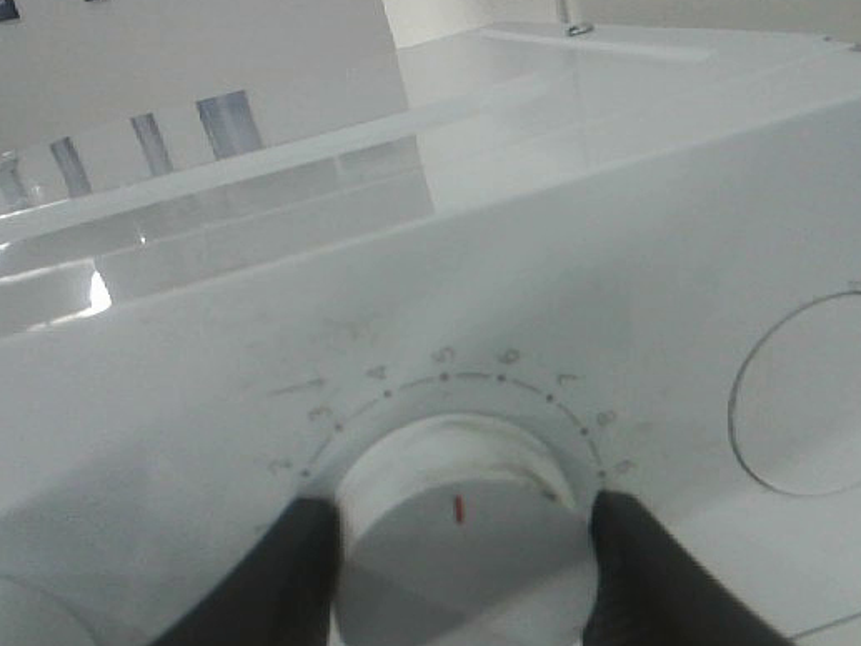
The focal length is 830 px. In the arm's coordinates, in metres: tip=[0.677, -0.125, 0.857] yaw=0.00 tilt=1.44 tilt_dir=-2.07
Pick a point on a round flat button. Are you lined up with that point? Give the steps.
Round flat button: pixel (835, 393)
Going straight down, the gripper lands at: (454, 559)
Gap right in the image ≈ -0.009 m, ignoring height (the point only appears right of the landing spot because of the viewpoint)
Gap up in the image ≈ -0.006 m, ignoring height (the point only appears above the landing spot because of the viewpoint)
Image right, in the arm's axes = (cos(yaw), sin(yaw)) = (cos(0.00), sin(0.00)) = (1.000, 0.000)
Image up, in the arm's axes = (-sin(yaw), cos(yaw)) = (0.000, 1.000)
Move = gap right × image right + gap up × image up = -0.009 × (1.000, 0.000) + (-0.006) × (0.000, 1.000) = (-0.009, -0.006) m
Goal = tip + move = (0.677, -0.125) + (-0.009, -0.006) = (0.668, -0.131) m
Distance to move = √((-0.009)² + (-0.006)²) = 0.011 m
Lined up (within 0.02 m)? 0.011 < 0.02, so yes
